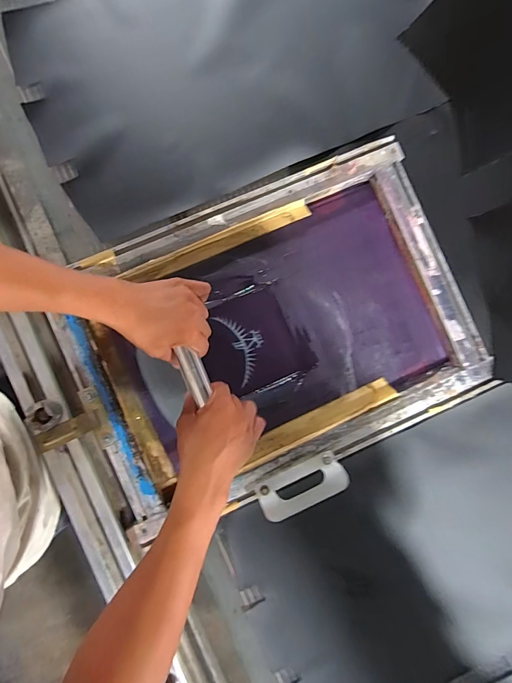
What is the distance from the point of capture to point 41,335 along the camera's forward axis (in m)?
0.512

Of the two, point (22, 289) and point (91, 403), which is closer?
point (22, 289)

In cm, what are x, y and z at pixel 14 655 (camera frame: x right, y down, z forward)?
(-82.3, 105.7, 125.0)

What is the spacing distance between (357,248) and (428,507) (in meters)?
0.405

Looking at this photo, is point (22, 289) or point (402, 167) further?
point (402, 167)

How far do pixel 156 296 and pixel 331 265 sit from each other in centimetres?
28.6

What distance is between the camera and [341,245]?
0.574 meters

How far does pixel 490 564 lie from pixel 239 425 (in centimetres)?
48.8

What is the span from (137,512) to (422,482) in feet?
1.386

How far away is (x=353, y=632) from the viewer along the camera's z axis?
22.56 inches

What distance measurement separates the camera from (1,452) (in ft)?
1.404

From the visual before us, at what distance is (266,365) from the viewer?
1.852 feet

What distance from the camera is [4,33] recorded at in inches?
20.44

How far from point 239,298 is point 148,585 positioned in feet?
1.199

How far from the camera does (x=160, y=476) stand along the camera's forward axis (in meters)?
0.533

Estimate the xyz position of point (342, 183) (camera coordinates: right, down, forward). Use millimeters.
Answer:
(124, -237, 561)

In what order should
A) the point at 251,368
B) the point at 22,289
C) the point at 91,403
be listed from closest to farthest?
the point at 22,289 < the point at 91,403 < the point at 251,368

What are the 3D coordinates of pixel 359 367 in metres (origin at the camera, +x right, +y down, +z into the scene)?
(0.152, 0.035, 0.582)

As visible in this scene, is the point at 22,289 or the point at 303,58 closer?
the point at 22,289

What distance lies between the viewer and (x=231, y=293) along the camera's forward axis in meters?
0.554

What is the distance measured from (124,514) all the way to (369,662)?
1.343ft

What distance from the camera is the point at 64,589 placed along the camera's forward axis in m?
1.273

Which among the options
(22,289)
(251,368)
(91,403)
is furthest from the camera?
(251,368)
